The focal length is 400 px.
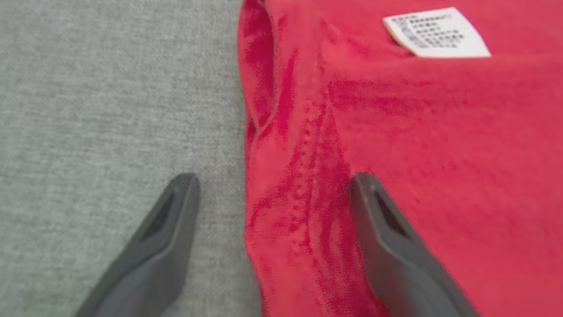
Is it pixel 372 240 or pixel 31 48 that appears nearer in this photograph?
pixel 372 240

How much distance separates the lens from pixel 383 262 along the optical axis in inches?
3.14

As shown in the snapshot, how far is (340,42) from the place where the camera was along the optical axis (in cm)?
12.4

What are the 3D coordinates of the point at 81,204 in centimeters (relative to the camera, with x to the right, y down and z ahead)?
(-4.7, 1.1, 9.4)

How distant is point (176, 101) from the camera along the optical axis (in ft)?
0.362

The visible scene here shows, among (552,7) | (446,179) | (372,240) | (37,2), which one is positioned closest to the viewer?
(372,240)

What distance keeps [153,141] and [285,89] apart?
0.038 meters

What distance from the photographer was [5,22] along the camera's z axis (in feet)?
0.392

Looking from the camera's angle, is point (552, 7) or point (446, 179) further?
point (552, 7)

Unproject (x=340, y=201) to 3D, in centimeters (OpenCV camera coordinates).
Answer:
(1.5, 1.1, 10.1)

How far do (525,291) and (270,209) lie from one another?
65mm

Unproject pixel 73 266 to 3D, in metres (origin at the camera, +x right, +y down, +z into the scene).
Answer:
(-0.046, 0.024, 0.088)

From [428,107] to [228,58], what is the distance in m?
0.061

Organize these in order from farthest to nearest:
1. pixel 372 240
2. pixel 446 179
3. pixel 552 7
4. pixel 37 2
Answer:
1. pixel 552 7
2. pixel 37 2
3. pixel 446 179
4. pixel 372 240

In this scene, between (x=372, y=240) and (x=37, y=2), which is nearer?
(x=372, y=240)

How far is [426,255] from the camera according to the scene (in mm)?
77

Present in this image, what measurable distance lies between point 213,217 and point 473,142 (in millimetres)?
75

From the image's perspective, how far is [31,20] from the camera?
0.120 m

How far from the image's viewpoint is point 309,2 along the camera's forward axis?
12.0cm

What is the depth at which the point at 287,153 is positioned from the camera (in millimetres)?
100

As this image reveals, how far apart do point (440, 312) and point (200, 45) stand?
0.097m

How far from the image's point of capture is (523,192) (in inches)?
4.11

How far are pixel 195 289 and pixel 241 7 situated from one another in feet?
0.280
